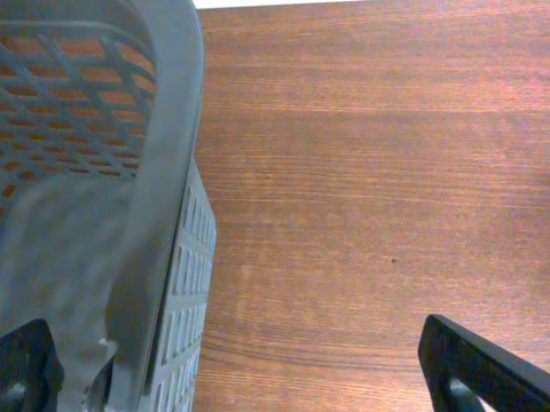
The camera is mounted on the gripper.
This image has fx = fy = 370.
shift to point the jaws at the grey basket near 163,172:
24mm left, then 29mm up
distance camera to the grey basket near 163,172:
121mm
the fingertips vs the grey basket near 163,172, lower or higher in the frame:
lower
